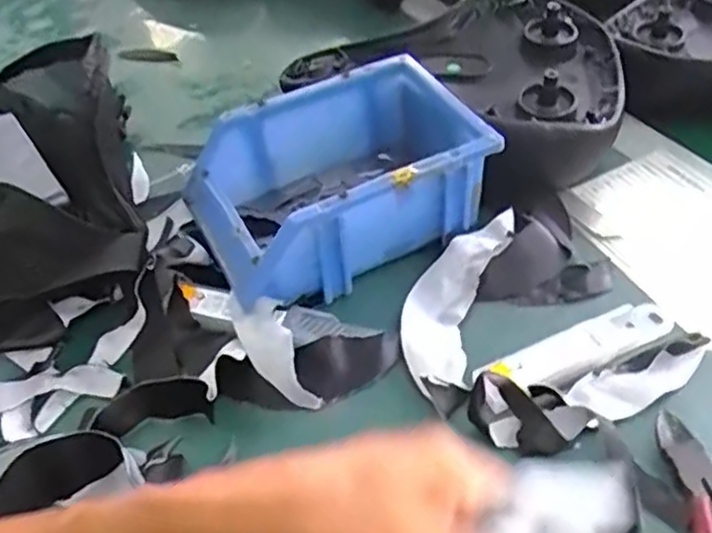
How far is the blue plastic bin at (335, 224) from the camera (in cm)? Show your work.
Endpoints: (226, 277), (500, 133)
Physical size ~ 19.9 cm
Size in the image = sqrt((500 - 226)**2 + (277 - 133)**2) = 310 px
Focal length ~ 700 px
Distance = focal length * physical size / size in the image = 700 * 19.9 / 310 = 44.9 cm
